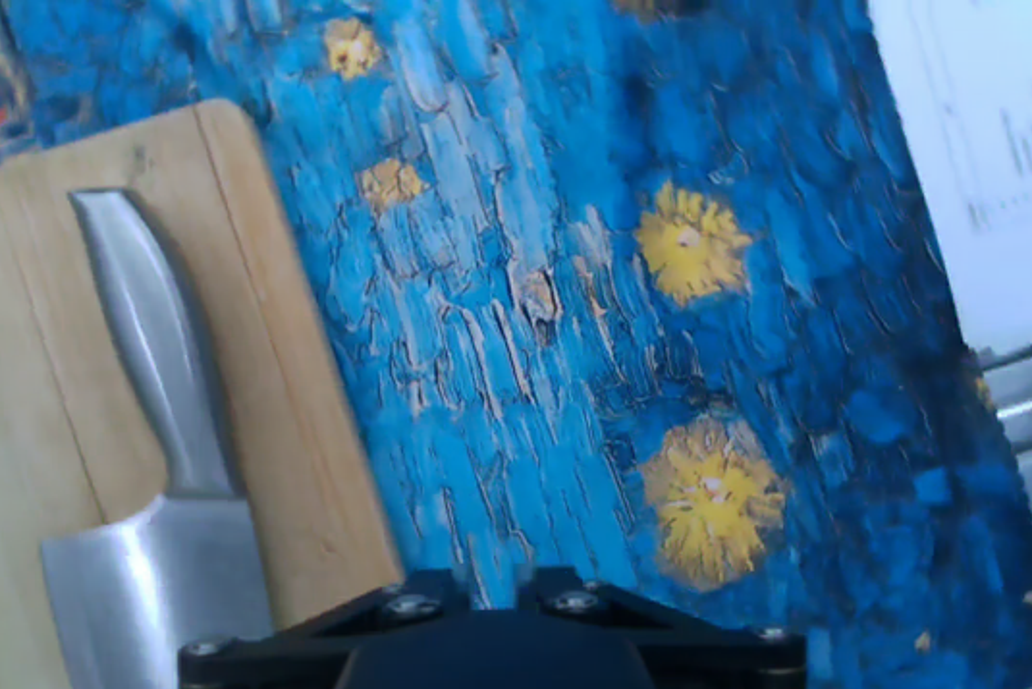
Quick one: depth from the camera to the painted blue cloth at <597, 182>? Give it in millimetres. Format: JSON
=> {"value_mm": 343}
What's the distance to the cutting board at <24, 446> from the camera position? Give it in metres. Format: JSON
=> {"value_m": 0.328}
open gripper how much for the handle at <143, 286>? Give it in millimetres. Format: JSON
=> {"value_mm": 30}
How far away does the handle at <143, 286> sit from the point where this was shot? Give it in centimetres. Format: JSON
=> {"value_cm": 30.6}
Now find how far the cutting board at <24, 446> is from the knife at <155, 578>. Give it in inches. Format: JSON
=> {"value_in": 2.9}
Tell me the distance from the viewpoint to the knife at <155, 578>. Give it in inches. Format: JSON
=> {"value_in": 12.2}
